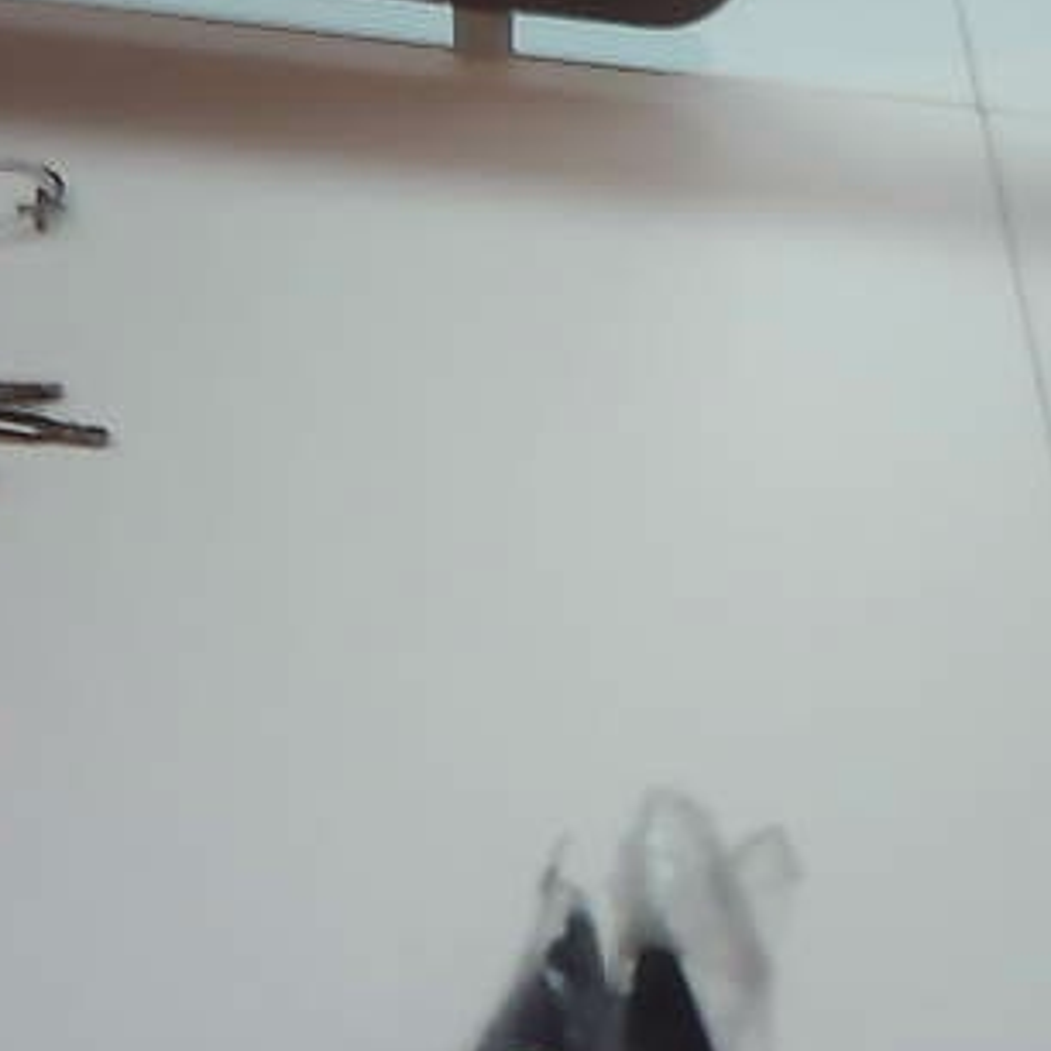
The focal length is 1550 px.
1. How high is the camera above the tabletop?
~9.0 inches.
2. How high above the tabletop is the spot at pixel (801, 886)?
~0.0 inches.
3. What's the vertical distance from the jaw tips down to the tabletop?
~5.8 inches.
